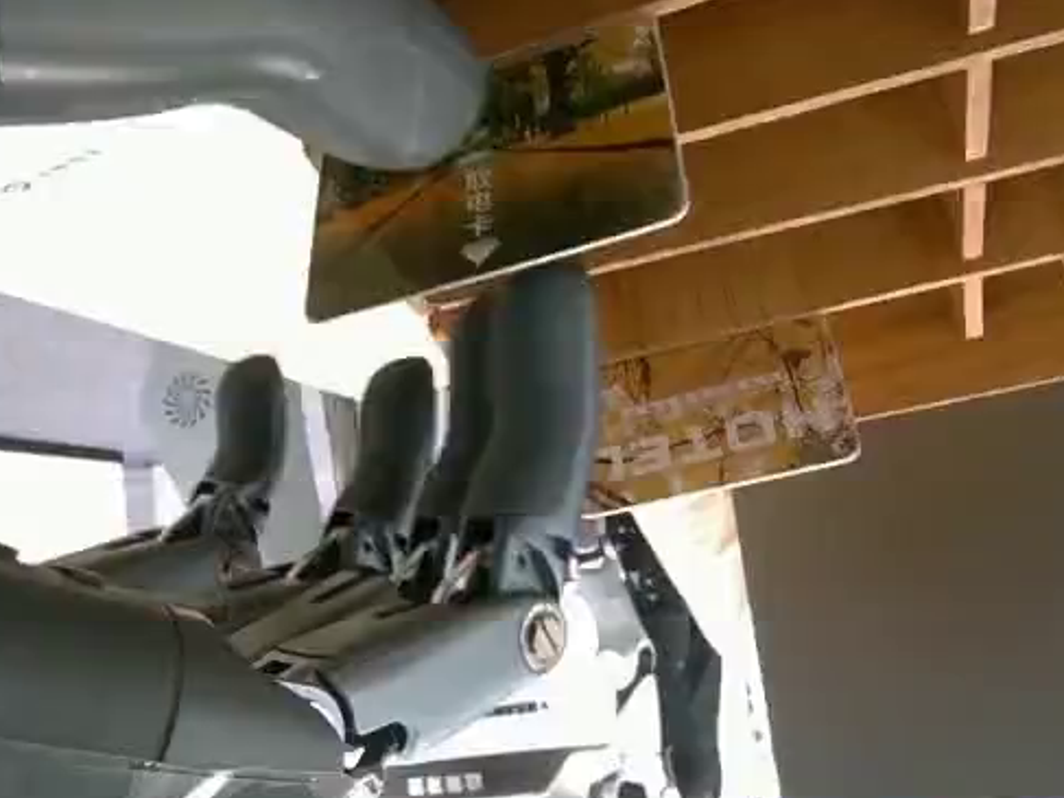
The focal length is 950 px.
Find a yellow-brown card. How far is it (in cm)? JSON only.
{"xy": [501, 171], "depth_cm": 13.7}
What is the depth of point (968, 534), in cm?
28.0
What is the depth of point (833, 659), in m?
0.28
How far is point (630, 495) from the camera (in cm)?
19.6
